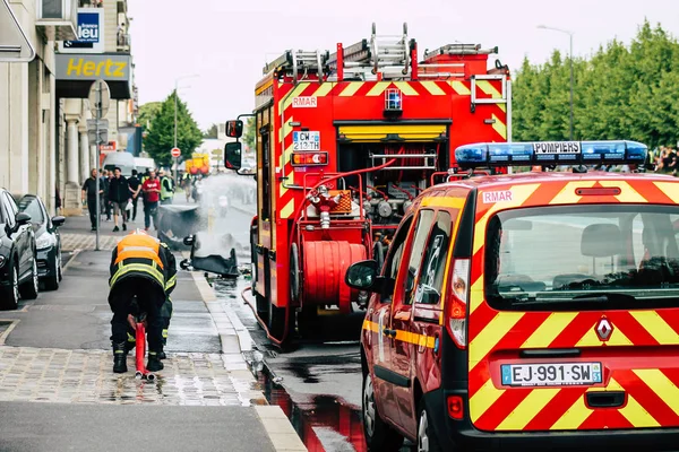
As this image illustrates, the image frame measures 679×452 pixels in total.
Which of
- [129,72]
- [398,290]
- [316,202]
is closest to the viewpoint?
[398,290]

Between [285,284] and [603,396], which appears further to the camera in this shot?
[285,284]

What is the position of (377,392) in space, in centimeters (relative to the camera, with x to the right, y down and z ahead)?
(22, 96, 791)

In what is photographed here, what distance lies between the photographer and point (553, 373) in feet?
20.2

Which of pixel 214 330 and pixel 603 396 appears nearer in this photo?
pixel 603 396

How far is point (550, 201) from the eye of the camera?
6250mm

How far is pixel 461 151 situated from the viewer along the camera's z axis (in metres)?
7.84

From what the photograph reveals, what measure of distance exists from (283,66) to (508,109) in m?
2.39

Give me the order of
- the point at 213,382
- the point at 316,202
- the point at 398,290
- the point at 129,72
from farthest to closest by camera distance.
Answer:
the point at 129,72
the point at 316,202
the point at 213,382
the point at 398,290

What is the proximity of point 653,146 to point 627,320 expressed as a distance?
2919 inches

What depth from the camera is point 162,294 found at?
11453 millimetres

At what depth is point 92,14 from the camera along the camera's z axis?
38.6m

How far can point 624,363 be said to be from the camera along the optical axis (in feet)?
20.3

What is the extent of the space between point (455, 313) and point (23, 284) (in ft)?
43.3

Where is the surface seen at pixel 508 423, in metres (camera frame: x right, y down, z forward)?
(0.75, 0.87, 6.11)

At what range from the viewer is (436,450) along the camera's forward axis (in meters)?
6.36

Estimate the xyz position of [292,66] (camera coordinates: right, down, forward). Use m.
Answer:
(-0.47, -1.61, 13.85)

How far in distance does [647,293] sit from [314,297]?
7221mm

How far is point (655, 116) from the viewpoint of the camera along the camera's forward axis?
75625mm

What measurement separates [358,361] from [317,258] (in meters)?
1.06

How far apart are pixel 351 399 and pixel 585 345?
15.5 feet

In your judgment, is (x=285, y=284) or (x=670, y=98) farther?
(x=670, y=98)

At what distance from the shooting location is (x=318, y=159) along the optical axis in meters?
14.1
